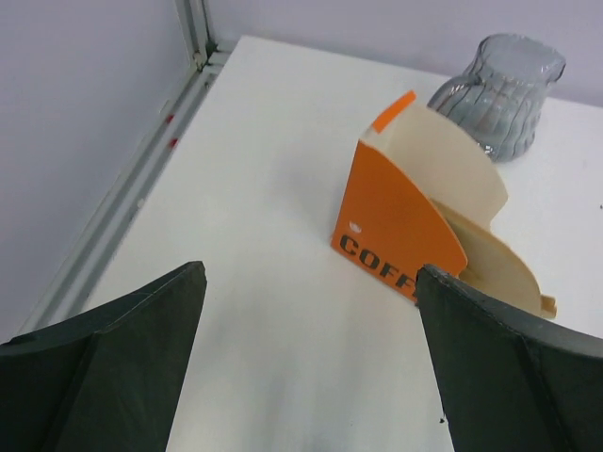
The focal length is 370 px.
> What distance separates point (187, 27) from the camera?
47.0 centimeters
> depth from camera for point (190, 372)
26.6 centimeters
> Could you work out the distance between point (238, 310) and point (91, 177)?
21.4 centimeters
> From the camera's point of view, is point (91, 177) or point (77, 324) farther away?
Point (91, 177)
